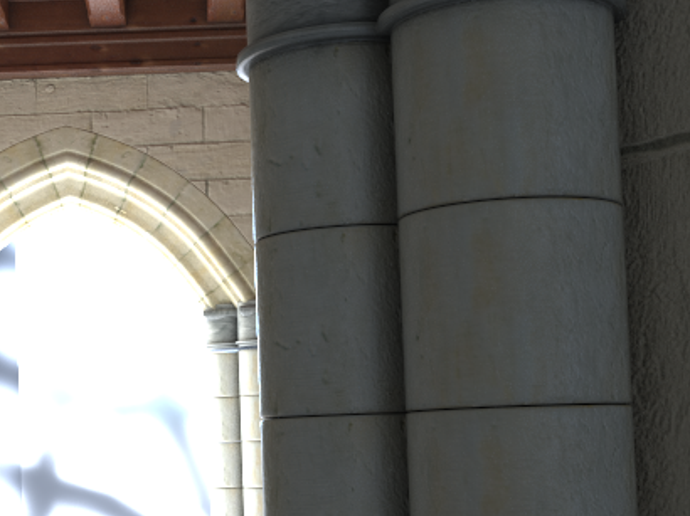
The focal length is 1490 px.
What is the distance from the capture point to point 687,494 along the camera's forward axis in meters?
1.76

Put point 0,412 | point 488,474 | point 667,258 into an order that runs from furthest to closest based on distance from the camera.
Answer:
point 0,412, point 667,258, point 488,474

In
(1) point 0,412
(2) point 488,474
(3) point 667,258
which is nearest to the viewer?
(2) point 488,474

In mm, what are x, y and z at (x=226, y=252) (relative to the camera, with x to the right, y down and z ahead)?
(-598, -26, 7538)

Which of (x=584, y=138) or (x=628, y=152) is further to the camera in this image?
(x=628, y=152)

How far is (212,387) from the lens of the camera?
7621 mm

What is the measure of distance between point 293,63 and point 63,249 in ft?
25.0

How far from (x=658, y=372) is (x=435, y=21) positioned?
49 cm

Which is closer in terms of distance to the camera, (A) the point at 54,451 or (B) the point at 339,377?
(B) the point at 339,377

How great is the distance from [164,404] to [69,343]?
707mm

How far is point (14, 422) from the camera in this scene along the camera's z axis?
9144 millimetres

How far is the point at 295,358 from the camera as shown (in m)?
1.85

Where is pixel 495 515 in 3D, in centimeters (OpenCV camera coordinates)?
(17, 29, 167)

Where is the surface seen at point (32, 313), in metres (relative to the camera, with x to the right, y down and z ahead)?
(-1.96, 0.34, 9.24)

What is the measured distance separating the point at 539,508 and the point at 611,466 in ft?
0.33

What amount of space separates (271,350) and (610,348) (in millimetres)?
421

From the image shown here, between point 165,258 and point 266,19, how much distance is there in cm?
585

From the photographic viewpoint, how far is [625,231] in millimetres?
1861

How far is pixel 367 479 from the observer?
1811 mm

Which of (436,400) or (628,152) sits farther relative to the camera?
(628,152)

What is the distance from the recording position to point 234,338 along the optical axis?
25.0ft

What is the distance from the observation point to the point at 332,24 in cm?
186

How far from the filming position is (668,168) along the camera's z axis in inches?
71.2
